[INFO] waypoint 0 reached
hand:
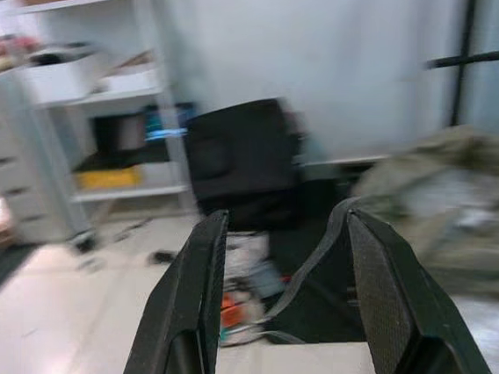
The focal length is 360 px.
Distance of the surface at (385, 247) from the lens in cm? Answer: 8.2 centimeters
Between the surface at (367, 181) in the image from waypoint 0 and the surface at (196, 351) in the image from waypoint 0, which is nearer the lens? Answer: the surface at (196, 351) in the image from waypoint 0
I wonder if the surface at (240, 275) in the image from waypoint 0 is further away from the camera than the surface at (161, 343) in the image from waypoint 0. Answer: yes
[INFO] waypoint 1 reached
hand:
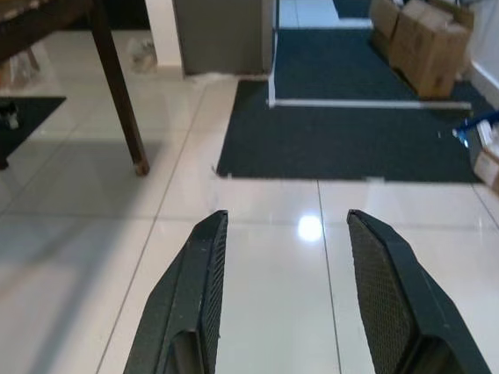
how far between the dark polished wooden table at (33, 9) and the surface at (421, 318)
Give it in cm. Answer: 86.7 centimeters
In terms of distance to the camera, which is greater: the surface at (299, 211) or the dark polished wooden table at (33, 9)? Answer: the surface at (299, 211)
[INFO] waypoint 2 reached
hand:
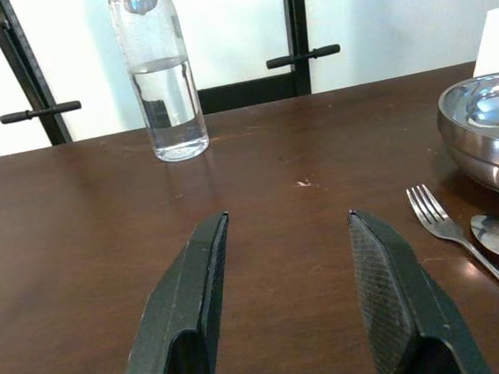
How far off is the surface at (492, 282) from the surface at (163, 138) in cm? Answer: 33.9 centimeters
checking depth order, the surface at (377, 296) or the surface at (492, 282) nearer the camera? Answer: the surface at (377, 296)
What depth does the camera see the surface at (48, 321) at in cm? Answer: 25.9 centimeters
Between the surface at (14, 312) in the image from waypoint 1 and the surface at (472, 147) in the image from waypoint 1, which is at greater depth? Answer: the surface at (472, 147) in the image from waypoint 1
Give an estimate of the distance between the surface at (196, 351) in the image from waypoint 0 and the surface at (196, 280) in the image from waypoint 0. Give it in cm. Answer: 1.4 centimeters
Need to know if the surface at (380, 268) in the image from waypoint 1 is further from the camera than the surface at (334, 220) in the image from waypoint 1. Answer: no
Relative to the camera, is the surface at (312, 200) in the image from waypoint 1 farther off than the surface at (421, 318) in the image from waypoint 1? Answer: yes
